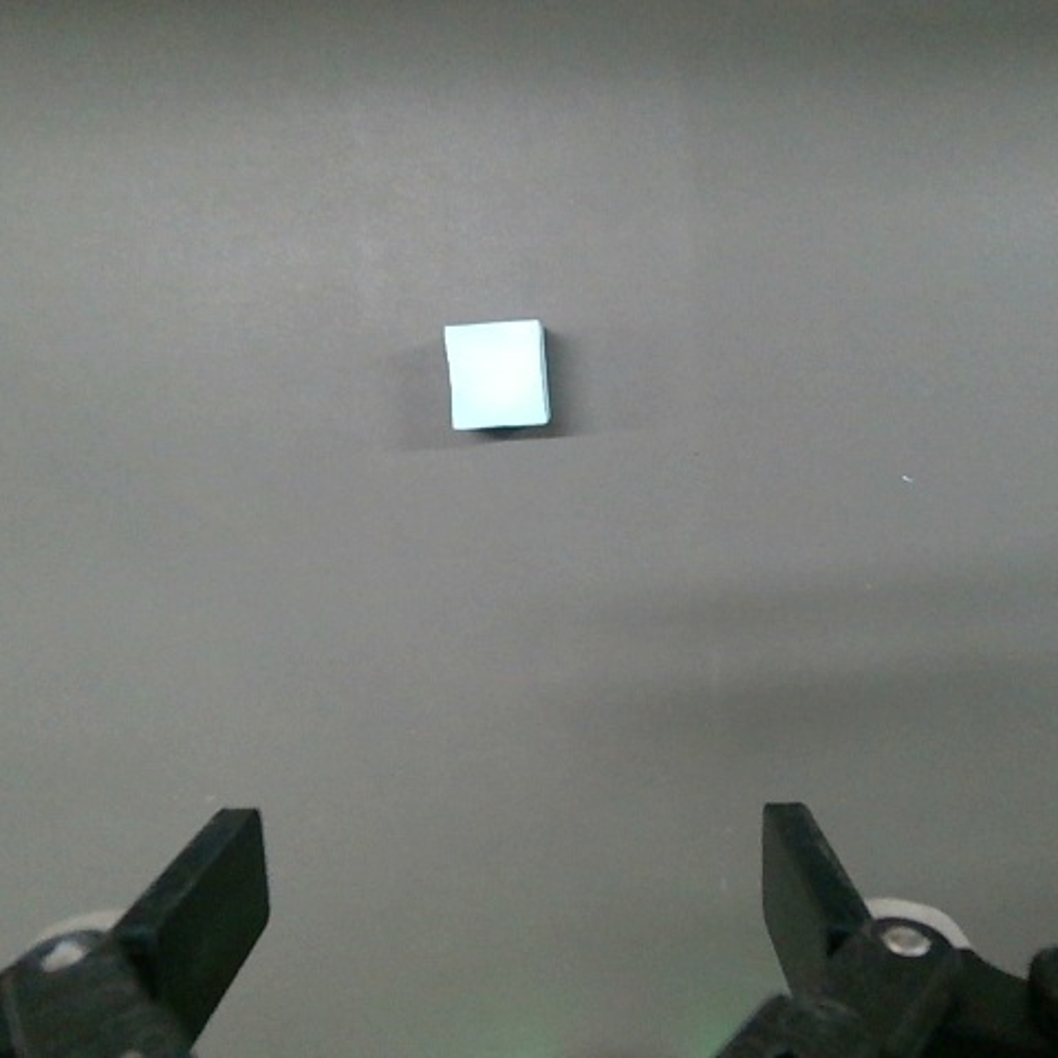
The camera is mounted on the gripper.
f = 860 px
The blue block at pixel (497, 375) — depth? Tell me briefly.
Answer: 51.8 cm from the camera.
How broad is the blue block at pixel (497, 375)? Tell me briefly.
Answer: Maybe 6.2 cm.
